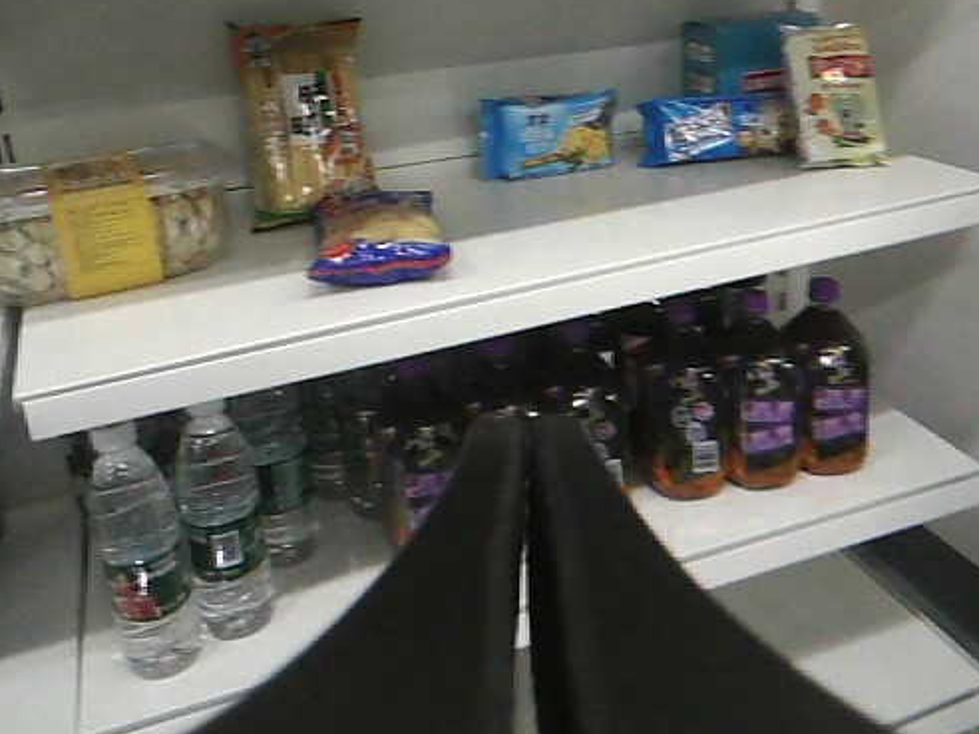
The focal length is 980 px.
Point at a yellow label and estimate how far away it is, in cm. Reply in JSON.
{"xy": [102, 209], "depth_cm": 78.8}
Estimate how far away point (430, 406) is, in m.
0.933
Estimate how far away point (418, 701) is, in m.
0.063
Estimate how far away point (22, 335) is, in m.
0.749
